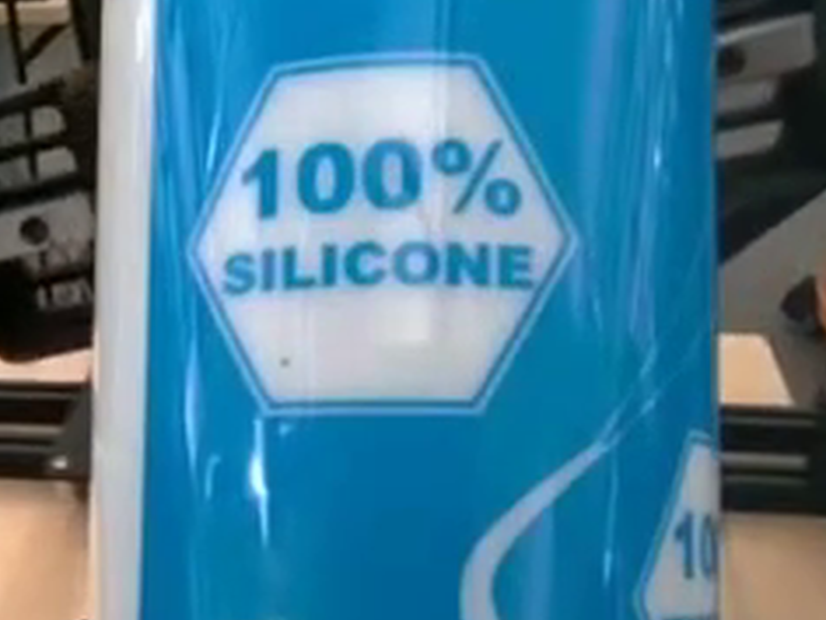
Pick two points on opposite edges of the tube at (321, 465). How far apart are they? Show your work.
Real span ≈ 4.1 cm
Edges: (92, 465), (715, 465)
Span in the image = 715 − 92 = 623 px
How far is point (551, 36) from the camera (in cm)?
6.8
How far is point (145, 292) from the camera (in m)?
0.074
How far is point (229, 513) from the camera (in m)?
0.069
